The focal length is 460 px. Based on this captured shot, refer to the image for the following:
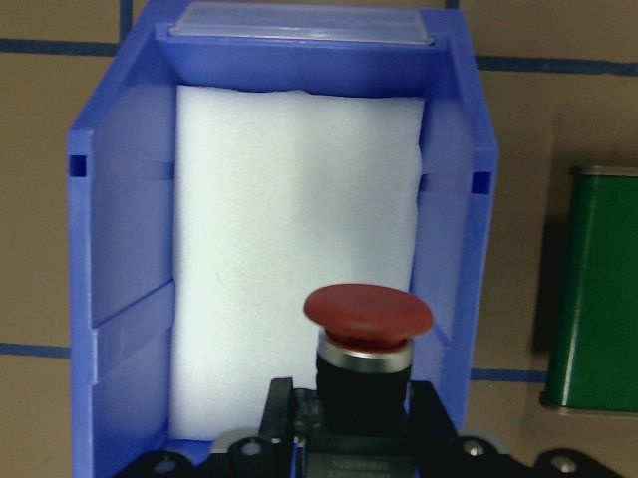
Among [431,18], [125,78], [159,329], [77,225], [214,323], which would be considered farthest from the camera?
[214,323]

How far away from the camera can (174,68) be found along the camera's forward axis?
303mm

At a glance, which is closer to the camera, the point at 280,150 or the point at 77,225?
the point at 77,225

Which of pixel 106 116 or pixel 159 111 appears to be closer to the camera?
pixel 106 116

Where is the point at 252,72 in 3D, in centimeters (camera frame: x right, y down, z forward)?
(-4.6, -10.9, 30.3)

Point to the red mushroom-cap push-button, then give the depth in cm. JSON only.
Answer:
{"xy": [369, 309], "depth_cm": 15.0}

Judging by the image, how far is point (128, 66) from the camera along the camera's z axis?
0.833ft

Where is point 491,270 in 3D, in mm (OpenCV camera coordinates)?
(130, 25, 357)

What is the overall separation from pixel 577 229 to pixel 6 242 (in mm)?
415

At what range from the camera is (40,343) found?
371 mm

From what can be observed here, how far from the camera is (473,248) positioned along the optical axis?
0.225 meters

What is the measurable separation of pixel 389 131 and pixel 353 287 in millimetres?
184

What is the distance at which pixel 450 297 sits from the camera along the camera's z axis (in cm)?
23.7

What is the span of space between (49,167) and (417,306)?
31.9cm

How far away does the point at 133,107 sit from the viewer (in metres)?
0.261

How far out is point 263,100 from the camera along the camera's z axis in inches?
12.81

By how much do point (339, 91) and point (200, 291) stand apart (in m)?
0.176

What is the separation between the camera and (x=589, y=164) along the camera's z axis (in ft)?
1.131
